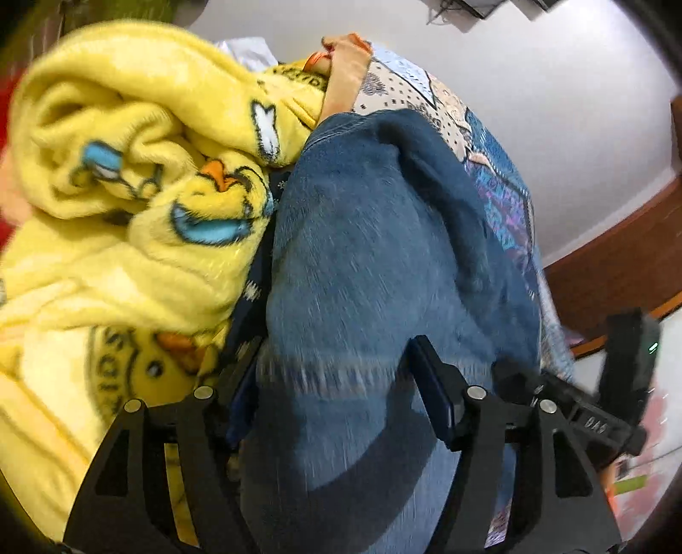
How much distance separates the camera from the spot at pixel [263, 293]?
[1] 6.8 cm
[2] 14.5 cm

2

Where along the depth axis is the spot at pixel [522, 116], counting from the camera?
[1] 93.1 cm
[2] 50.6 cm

1

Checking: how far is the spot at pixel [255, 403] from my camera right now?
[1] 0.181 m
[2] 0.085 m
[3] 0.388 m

2

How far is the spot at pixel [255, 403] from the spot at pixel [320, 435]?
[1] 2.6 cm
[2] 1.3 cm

1

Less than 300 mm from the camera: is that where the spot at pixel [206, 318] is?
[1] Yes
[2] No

1

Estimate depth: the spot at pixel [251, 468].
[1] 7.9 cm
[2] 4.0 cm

1

